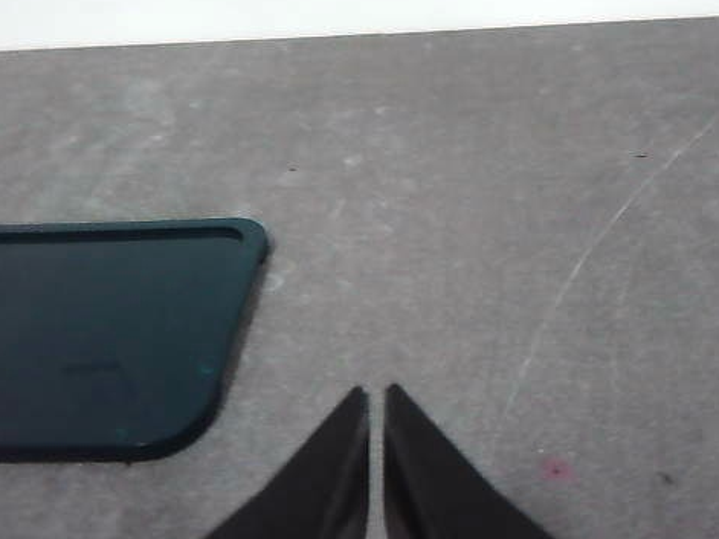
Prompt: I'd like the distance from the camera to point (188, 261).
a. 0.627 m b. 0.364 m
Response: b

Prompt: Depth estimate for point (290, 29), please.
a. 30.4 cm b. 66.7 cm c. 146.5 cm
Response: b

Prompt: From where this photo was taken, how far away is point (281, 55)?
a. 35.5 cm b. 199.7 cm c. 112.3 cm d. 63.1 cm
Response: d

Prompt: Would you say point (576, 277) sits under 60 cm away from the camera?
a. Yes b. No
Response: a

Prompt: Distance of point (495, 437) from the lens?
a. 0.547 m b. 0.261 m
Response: b

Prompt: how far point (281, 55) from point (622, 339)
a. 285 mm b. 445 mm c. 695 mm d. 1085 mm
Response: b

